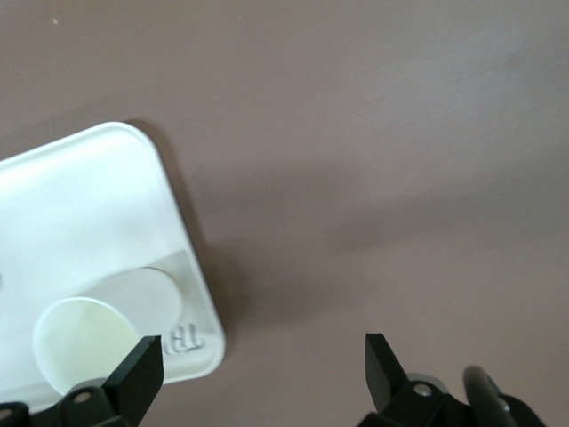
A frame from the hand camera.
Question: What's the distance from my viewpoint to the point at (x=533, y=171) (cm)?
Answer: I'd estimate 24.1 cm.

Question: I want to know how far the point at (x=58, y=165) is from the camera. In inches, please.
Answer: Close to 11.0 in.

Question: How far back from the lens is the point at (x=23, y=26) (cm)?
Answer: About 26.5 cm.

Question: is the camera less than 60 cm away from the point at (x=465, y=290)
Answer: yes

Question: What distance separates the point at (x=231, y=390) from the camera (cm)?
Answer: 30.6 cm.

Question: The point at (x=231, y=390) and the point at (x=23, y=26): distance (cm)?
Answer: About 34.3 cm, straight-line.

